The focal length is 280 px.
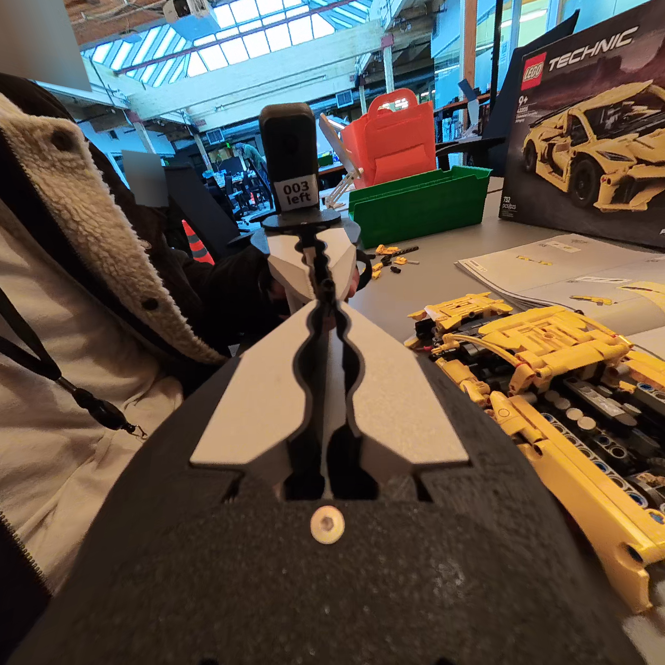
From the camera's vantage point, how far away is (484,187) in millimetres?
569

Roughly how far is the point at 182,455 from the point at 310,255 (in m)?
0.209

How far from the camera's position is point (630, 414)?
16.0 cm

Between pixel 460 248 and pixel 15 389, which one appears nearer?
pixel 15 389

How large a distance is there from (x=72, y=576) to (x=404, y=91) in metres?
1.270

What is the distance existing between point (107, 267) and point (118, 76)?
24.335ft

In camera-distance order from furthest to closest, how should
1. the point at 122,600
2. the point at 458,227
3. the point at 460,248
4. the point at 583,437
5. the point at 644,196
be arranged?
the point at 458,227 > the point at 460,248 > the point at 644,196 > the point at 583,437 > the point at 122,600

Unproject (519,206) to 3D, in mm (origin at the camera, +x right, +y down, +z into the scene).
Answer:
(367, -247, 548)

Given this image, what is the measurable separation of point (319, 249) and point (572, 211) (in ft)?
1.602

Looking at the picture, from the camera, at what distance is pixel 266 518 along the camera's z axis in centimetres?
5.0

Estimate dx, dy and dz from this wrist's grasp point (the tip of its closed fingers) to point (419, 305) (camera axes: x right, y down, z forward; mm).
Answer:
(122, -23, 236)

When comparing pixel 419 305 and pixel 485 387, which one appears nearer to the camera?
pixel 485 387

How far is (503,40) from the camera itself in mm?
4770

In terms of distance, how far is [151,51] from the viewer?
4713 mm

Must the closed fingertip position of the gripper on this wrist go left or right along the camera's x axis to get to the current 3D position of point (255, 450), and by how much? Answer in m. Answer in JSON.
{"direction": "left", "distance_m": 0.017}

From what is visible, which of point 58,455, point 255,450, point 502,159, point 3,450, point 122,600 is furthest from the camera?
point 502,159

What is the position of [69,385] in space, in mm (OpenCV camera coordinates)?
(-219, 44, 233)

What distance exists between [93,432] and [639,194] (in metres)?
0.691

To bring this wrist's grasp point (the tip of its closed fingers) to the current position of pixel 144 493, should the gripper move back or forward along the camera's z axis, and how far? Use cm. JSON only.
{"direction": "back", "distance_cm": 9.4}

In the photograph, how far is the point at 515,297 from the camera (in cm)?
33.6

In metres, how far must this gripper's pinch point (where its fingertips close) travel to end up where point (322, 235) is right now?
0.097

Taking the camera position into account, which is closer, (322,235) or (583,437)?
(583,437)

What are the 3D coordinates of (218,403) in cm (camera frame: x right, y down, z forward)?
(-3.2, 2.0, 7.8)

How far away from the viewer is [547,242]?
450 millimetres

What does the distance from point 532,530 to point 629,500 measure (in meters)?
0.123

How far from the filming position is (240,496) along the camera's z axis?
5.8 centimetres

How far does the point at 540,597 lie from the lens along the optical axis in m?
0.041
